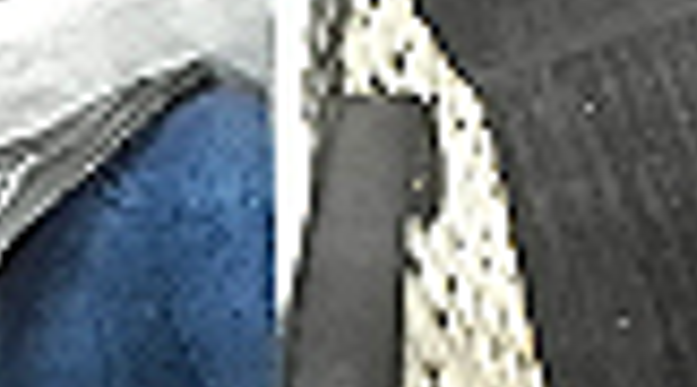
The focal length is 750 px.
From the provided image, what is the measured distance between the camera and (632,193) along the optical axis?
0.777 meters

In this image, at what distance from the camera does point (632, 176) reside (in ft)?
2.557

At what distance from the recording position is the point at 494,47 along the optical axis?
2.780ft

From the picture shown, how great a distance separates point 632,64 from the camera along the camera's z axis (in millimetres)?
793

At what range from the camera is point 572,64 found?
0.815 metres

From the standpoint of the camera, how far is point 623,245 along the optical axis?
77.4 centimetres

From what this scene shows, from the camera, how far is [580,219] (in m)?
0.790

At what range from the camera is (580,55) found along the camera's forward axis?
811 millimetres

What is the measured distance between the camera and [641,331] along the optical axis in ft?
2.487
